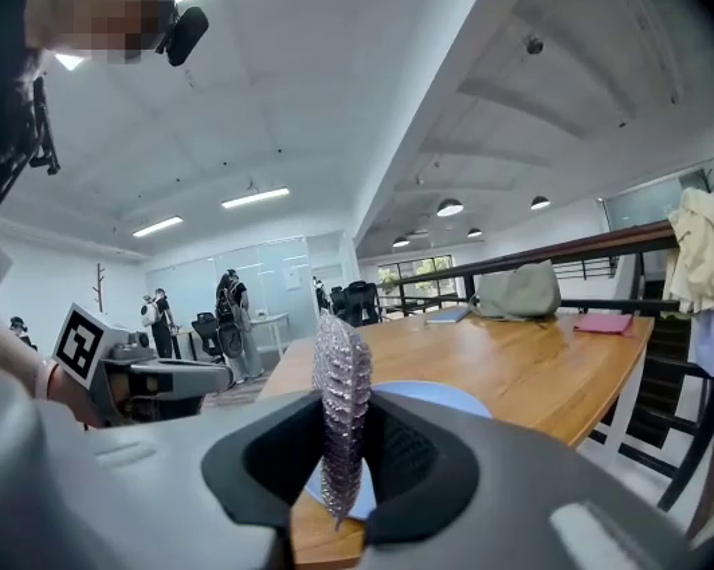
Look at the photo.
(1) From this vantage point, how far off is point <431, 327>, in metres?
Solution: 0.792 metres.
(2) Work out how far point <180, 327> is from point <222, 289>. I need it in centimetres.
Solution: 237.6 centimetres.
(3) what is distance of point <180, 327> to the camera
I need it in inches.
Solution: 129.3 inches.
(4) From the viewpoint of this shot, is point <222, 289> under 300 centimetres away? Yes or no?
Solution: Yes.
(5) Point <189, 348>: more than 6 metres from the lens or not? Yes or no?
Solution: No.
